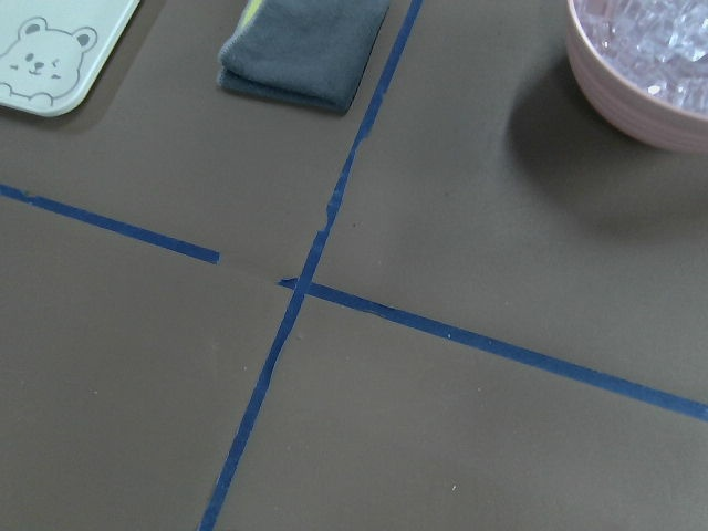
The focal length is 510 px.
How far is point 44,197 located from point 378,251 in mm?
292

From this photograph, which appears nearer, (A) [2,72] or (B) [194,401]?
(B) [194,401]

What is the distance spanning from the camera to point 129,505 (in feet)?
1.144

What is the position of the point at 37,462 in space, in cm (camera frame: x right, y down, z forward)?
(-22.9, 14.3, 36.6)

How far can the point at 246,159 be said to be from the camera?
0.419 meters

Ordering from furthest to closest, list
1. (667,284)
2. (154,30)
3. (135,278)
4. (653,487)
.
(154,30) > (135,278) > (667,284) > (653,487)

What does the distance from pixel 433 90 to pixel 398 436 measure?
269 millimetres

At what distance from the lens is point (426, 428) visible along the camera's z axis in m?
0.339

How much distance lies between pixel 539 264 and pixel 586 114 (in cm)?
12.8

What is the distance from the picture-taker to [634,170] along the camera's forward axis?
0.373 metres

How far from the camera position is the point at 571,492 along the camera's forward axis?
31.6cm

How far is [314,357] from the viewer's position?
0.362m

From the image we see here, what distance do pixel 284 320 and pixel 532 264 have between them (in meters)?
0.182

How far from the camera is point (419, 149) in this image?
40.1cm

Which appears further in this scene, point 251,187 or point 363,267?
point 251,187

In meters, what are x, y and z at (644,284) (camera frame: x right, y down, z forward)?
(0.197, 0.014, 0.348)

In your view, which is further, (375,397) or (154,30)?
(154,30)

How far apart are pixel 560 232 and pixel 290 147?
0.218 metres

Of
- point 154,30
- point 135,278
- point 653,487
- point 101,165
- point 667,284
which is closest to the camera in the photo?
point 653,487

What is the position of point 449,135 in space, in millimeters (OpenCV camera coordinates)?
(74, -101, 401)

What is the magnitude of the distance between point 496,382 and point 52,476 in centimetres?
31.8

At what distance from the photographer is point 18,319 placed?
404 mm

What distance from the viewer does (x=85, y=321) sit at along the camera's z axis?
0.395m
